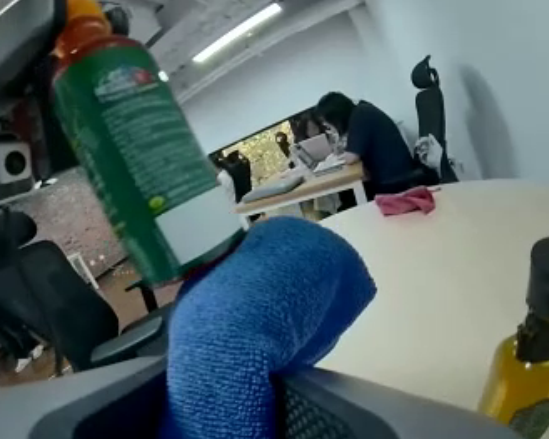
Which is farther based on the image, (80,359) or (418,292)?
(80,359)

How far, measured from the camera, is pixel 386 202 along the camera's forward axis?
0.684m

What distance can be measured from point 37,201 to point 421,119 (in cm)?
550.8

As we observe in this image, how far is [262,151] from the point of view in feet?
13.635

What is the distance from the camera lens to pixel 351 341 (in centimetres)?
34.6

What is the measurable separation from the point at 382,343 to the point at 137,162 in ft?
1.207

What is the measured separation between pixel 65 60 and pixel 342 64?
4.044m

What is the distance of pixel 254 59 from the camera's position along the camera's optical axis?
3.591m

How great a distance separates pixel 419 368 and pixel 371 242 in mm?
351

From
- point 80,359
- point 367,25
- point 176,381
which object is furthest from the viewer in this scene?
point 367,25

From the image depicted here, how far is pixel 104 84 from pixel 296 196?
4.312ft

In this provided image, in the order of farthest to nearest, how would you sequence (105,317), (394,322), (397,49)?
(397,49), (105,317), (394,322)

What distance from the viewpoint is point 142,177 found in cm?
7.5

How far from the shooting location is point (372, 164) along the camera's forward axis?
1.423 meters

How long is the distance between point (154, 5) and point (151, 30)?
36.7 cm

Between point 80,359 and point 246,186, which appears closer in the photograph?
point 80,359

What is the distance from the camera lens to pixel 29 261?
26.79 inches

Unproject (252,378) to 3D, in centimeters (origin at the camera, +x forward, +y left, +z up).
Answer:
(6.4, 0.5, -4.5)

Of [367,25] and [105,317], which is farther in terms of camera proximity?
[367,25]

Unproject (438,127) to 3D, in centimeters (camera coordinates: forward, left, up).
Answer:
(126.1, -88.5, 48.6)

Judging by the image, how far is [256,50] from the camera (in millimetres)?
3212

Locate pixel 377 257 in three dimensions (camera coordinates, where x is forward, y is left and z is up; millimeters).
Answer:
(527, -219, -78)

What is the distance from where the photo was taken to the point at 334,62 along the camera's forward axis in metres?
3.365
